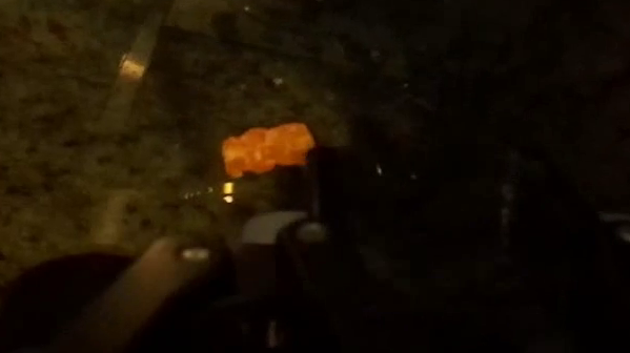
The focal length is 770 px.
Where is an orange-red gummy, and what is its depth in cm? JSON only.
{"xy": [263, 148], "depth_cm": 23.0}
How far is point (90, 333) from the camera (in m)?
0.105
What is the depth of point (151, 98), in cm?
23.1
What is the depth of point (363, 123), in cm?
23.2
